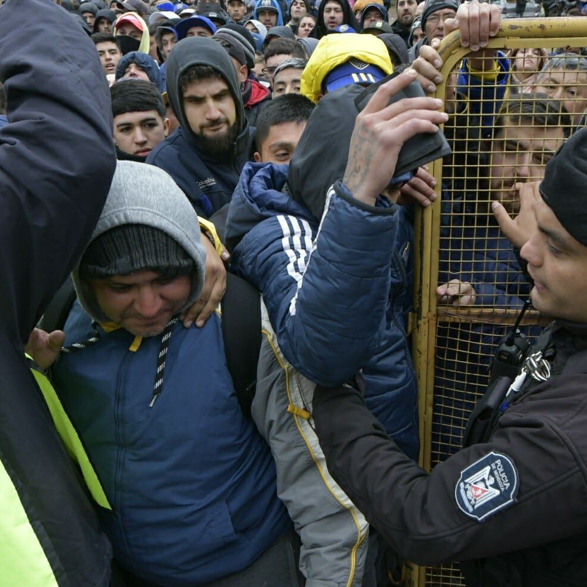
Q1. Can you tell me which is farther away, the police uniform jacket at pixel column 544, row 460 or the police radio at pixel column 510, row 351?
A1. The police radio

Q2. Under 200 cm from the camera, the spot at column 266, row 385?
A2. Yes

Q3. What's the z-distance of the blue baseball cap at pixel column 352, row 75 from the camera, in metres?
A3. 2.332 m

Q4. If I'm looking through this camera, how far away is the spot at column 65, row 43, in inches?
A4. 46.6 in

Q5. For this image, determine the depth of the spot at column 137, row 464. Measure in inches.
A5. 55.9 in

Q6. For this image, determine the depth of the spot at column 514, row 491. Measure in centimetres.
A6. 117.4 cm

